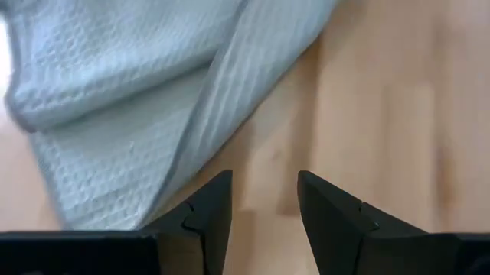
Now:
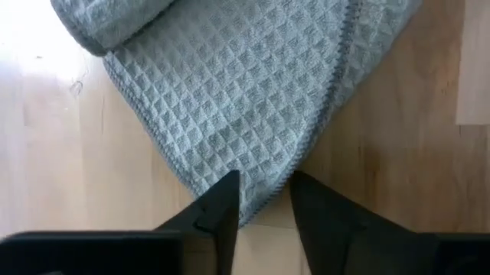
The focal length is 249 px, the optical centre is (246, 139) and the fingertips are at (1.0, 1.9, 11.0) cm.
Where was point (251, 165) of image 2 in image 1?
[118, 221]
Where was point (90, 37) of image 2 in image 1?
[21, 115]
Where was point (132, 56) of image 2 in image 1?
[56, 143]
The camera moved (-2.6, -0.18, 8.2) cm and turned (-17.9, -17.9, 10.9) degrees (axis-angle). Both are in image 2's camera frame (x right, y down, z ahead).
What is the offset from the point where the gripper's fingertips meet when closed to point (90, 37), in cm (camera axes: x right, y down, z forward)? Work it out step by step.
Same point in image 1: (21, 115)
Lens distortion: small, but there's too little parallax to triangulate reliably
Depth by eye ≈ 10.3 cm
Right of the camera = (x - centre x) × depth / focal length = (90 - 246) × 10.3 / 249 = -6.5 cm
Down from the camera = (y - centre y) × depth / focal length = (37 - 139) × 10.3 / 249 = -4.2 cm
From the fingertips = (right, down, depth) - fingertips = (-6.5, -4.2, 10.3) - (1.0, 1.9, 11.0) = (-7.5, -6.1, -0.7) cm
Is that point where the fingertips would close? no
